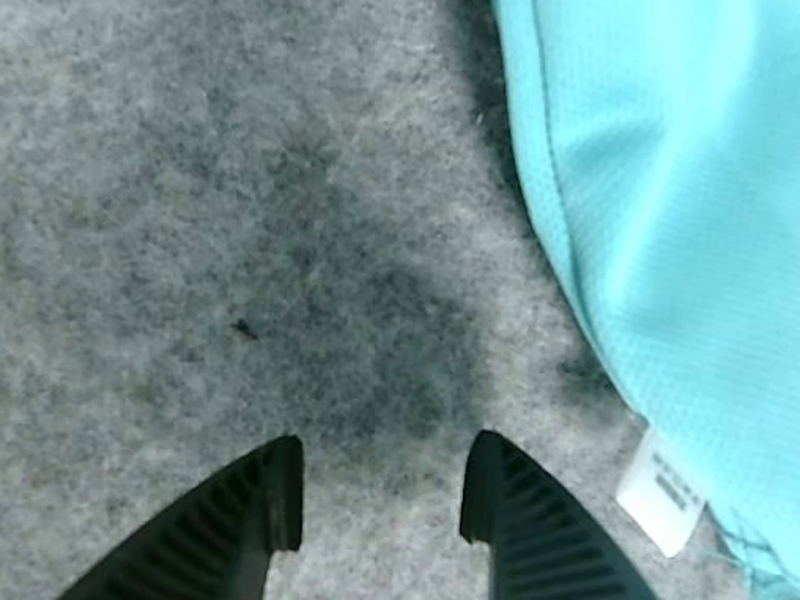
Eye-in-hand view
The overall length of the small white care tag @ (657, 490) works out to 0.017 m.
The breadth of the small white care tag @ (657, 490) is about 0.012 m.
